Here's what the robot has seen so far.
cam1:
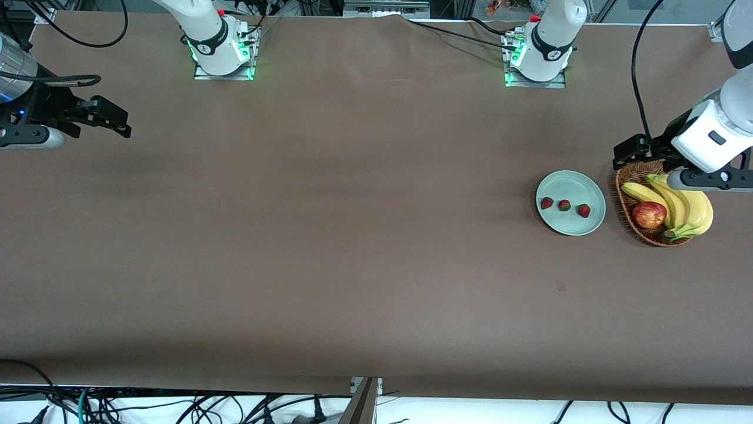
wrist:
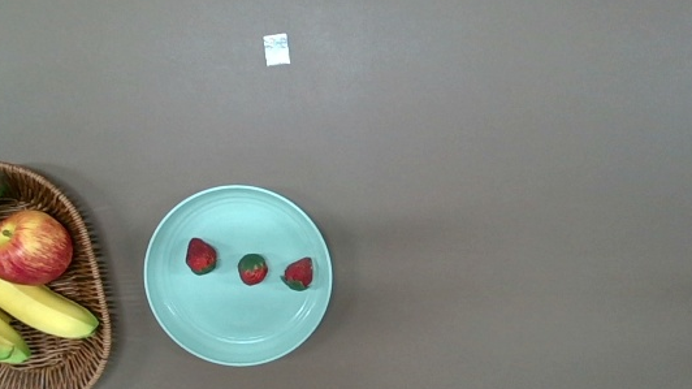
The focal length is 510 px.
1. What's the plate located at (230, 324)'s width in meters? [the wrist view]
0.200
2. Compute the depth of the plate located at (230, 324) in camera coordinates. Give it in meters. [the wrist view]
0.563
